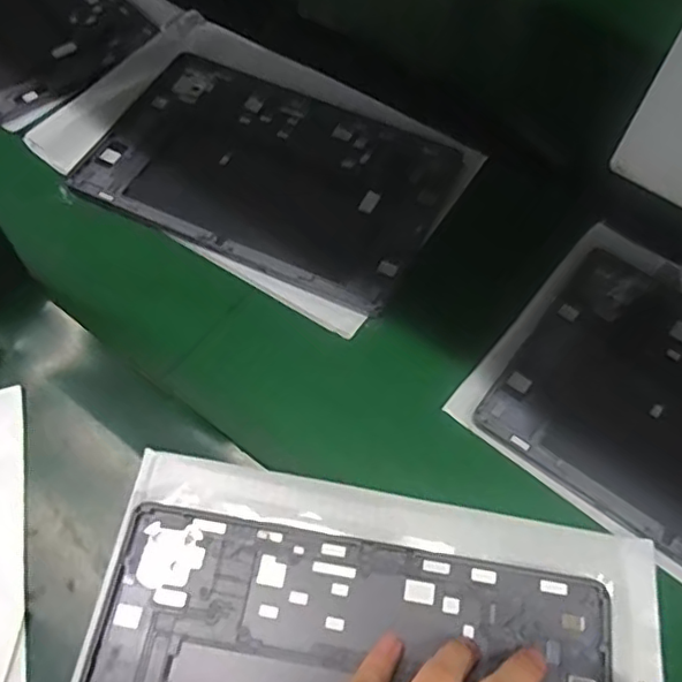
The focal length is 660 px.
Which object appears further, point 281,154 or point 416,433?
point 281,154

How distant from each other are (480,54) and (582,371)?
1.750ft

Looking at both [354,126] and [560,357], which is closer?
[560,357]

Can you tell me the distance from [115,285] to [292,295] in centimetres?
11.5

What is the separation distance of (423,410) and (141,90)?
361 millimetres

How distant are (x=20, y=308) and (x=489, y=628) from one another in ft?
1.10

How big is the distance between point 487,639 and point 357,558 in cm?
7.7

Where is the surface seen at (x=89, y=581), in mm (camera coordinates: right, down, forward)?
(-132, 126, 345)

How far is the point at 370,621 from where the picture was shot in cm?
33.7

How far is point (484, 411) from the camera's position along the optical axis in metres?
0.40

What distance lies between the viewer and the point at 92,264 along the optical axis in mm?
437

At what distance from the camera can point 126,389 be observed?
38.6cm

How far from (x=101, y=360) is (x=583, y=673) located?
0.31 meters

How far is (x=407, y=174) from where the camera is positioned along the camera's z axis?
501 mm

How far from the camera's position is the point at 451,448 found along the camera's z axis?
0.40 m

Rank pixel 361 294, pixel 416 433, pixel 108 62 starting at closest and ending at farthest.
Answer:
pixel 416 433 → pixel 361 294 → pixel 108 62

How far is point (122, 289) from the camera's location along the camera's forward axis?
0.43 meters

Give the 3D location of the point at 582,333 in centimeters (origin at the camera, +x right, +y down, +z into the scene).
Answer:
(15.9, -0.5, 43.3)

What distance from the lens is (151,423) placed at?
379 mm

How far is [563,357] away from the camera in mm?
424

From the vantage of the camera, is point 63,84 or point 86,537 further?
point 63,84

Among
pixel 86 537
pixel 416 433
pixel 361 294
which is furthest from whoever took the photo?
pixel 361 294

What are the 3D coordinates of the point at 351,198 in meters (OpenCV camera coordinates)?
(0.008, -0.106, 0.490)
